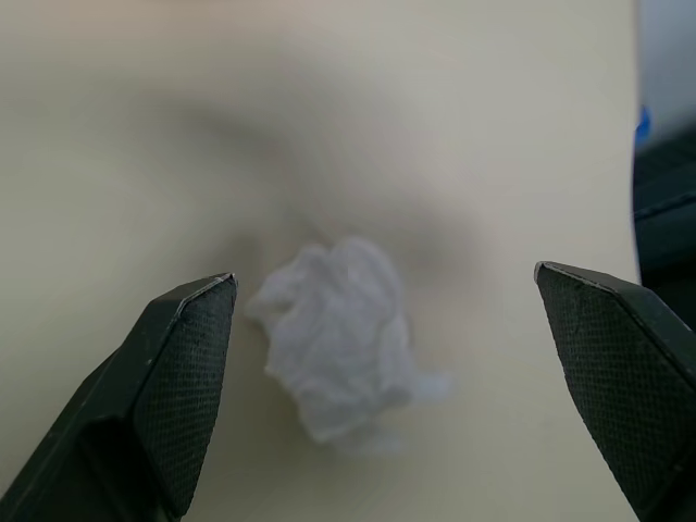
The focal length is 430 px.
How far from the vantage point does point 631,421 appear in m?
0.067

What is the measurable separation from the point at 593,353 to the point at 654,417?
1.7 cm

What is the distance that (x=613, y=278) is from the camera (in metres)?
0.080

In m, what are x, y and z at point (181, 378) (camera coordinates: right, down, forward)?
(-0.026, 0.019, 0.068)

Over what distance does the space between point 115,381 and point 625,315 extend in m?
0.077

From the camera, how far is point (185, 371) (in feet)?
0.228

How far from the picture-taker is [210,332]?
0.267ft

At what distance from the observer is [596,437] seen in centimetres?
7.6

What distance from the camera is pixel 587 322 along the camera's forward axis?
0.079 m

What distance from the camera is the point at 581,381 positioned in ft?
0.268

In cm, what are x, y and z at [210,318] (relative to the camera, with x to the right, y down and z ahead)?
(-2.6, 1.2, 8.2)

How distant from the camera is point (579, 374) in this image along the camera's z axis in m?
0.083

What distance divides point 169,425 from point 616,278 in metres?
0.081

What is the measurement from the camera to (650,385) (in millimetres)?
62

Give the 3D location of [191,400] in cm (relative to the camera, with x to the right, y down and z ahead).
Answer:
(-2.5, 2.4, 7.1)

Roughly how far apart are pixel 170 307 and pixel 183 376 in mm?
11

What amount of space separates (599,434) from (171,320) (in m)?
0.076
